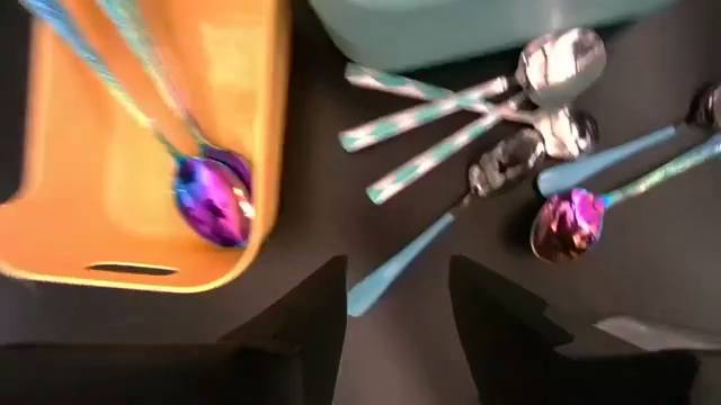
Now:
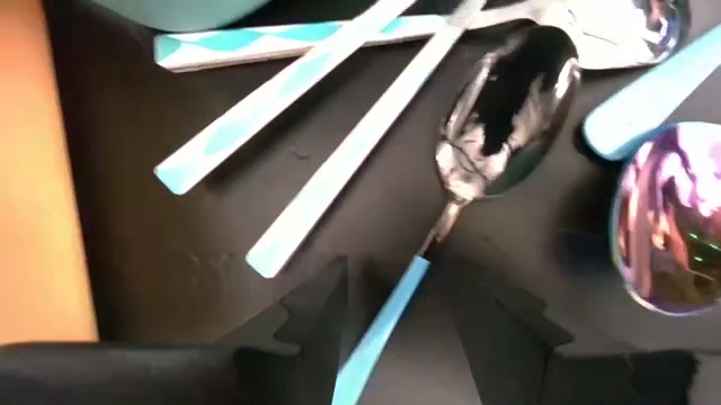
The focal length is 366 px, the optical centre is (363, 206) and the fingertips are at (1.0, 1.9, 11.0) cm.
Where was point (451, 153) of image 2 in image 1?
[478, 171]
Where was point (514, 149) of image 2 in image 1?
[507, 179]
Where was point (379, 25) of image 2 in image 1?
[466, 100]
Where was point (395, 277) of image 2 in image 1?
[434, 220]
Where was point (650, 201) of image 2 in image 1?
[552, 217]
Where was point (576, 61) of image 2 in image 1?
[543, 150]
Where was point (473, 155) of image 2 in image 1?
[488, 175]
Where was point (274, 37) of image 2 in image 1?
[413, 86]
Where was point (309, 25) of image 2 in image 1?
[434, 86]
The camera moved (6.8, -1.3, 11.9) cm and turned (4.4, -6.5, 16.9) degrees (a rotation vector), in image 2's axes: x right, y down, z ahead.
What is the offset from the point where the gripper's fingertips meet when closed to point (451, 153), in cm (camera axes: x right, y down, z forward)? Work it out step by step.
Same point in image 1: (478, 171)
Lens distortion: small
Without the rotation = (478, 171) rotated by (-4.4, 6.5, -16.9) degrees = (512, 159)
Parallax in x = 512 - 451 = 61 px
Pixels from centre = 512 - 363 = 149 px
Depth = (focal length · move right - pixels from centre · move ahead) / parallax = (366 · 6.8 - 149 · 11.9) / 61 = (2488.8 - 1773.1) / 61 = 715.7 / 61 = 11.7 cm
Right of the camera = (x - centre x) · depth / focal length = (451 - 363) · 11.7 / 366 = 2.8 cm
Down from the camera = (y - centre y) · depth / focal length = (153 - 206) · 11.7 / 366 = -1.7 cm
From the fingertips = (right, down, depth) - fingertips = (2.8, -1.7, 11.7) - (1.0, 1.9, 11.0) = (1.8, -3.6, 0.7) cm
Between the fingers? no
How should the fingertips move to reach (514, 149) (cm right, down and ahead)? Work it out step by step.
Same point in image 1: (507, 179)
Lens distortion: small, but the parallax is too slight for a reliable depth
Estimated depth ≈ 10.4 cm
Right of the camera = (x - centre x) · depth / focal length = (514 - 363) · 10.4 / 366 = 4.3 cm
Down from the camera = (y - centre y) · depth / focal length = (149 - 206) · 10.4 / 366 = -1.6 cm
From the fingertips = (right, down, depth) - fingertips = (4.3, -1.6, 10.4) - (1.0, 1.9, 11.0) = (3.3, -3.5, -0.6) cm
Between the fingers? no
